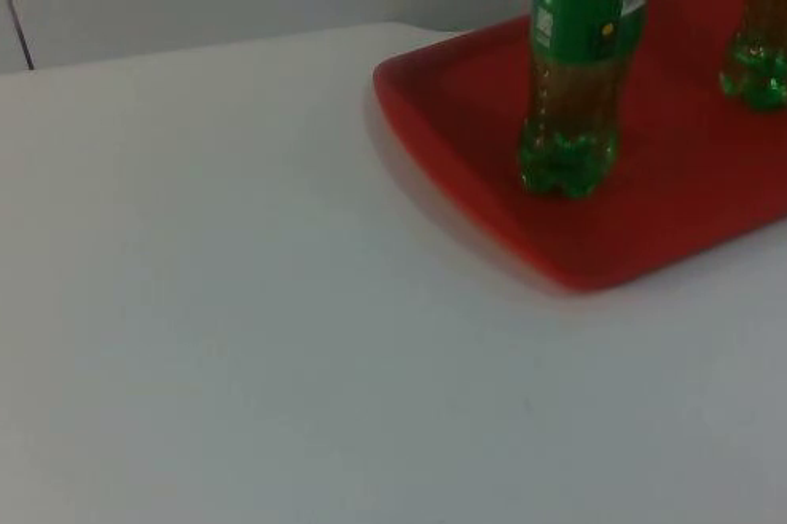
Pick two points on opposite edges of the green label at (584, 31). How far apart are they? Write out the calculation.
Actual size ≈ 5.7 cm
Edges: (532, 31), (641, 31)
Size in pixels = 641 - 532 = 109 px
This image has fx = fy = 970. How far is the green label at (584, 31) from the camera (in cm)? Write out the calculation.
Depth = focal length · actual size / size in pixels = 970 · 5.7 / 109 = 50.7 cm
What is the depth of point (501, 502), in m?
0.473
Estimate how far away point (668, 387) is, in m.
0.516
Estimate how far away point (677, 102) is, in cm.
67.0
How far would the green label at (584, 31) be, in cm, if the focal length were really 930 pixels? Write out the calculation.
Depth = focal length · actual size / size in pixels = 930 · 5.7 / 109 = 48.6 cm
